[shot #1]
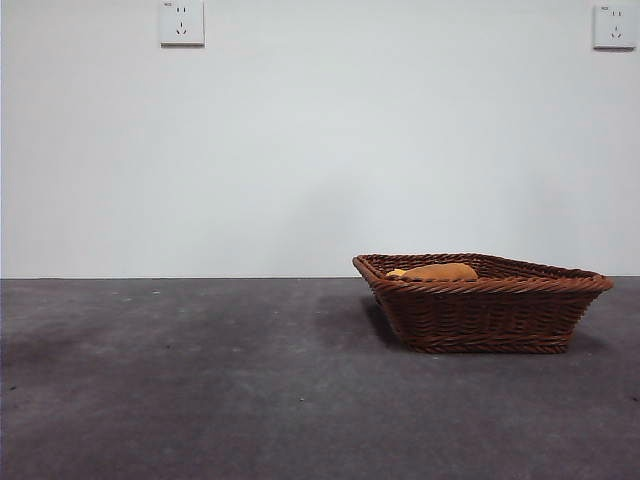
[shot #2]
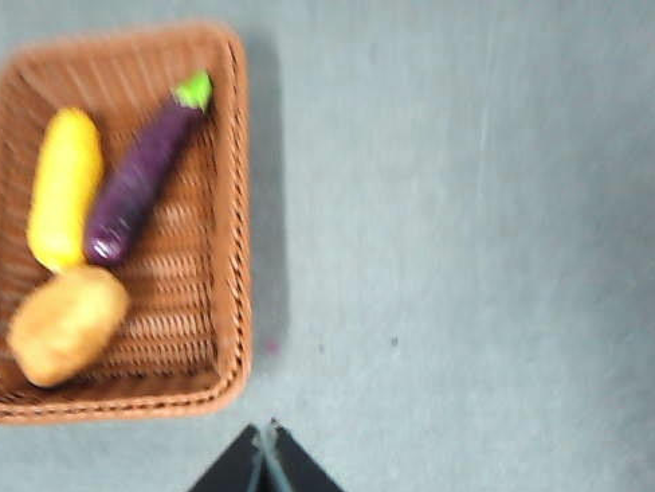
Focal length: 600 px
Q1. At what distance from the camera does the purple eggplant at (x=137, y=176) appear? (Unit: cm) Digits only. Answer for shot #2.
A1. 43.7

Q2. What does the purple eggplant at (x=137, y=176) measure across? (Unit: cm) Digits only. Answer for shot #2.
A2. 3.4

